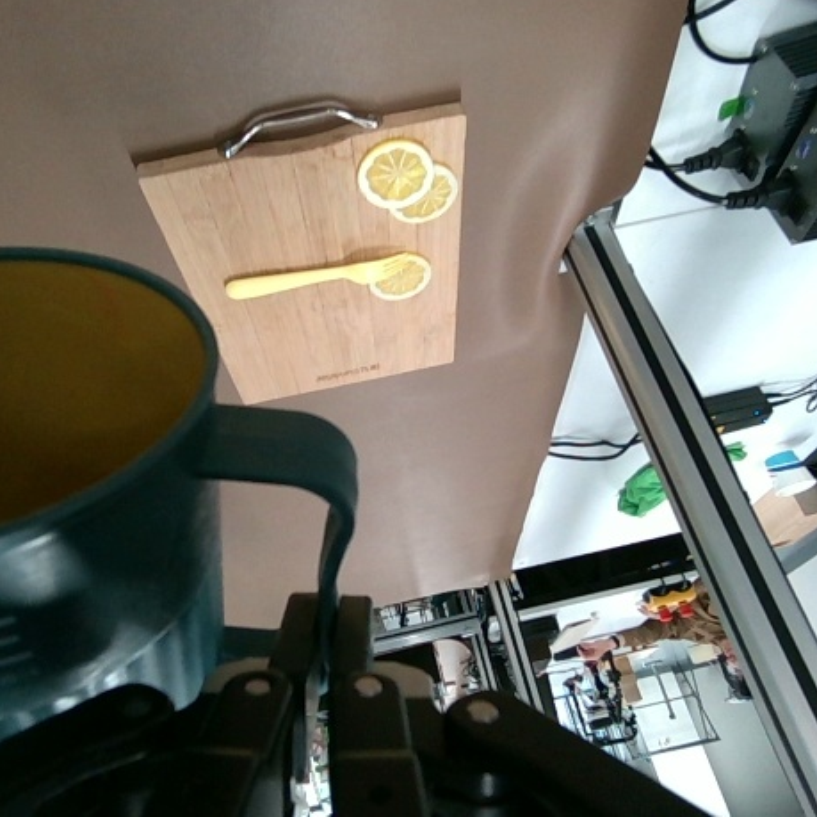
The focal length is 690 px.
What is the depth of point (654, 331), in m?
0.57
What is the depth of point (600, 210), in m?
0.61
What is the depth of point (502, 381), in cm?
85.9
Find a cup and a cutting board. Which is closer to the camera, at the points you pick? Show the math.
Cup: at (16, 442), depth ≈ 16.2 cm
Cutting board: at (282, 207), depth ≈ 53.1 cm
Compare the depths: 16.2 < 53.1
Closer: cup
